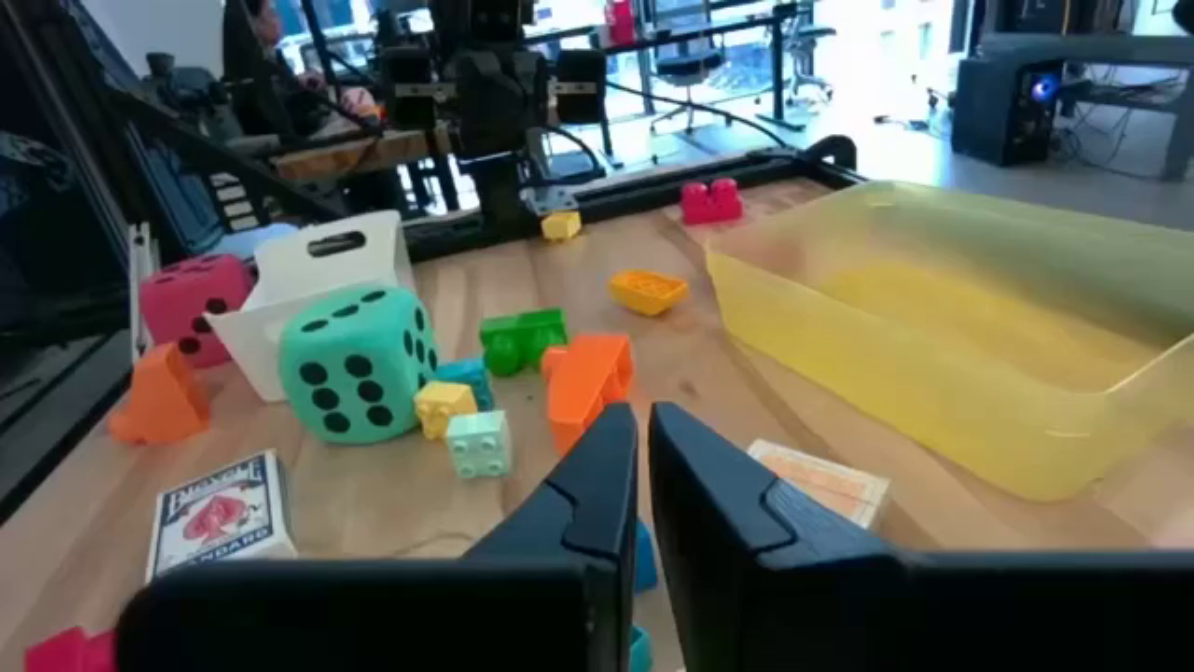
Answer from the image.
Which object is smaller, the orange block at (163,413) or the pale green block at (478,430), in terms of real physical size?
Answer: The pale green block
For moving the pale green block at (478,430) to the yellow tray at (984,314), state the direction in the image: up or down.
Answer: Up
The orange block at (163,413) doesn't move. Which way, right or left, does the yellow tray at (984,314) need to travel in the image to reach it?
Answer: Left
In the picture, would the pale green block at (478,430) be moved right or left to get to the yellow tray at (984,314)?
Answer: Right
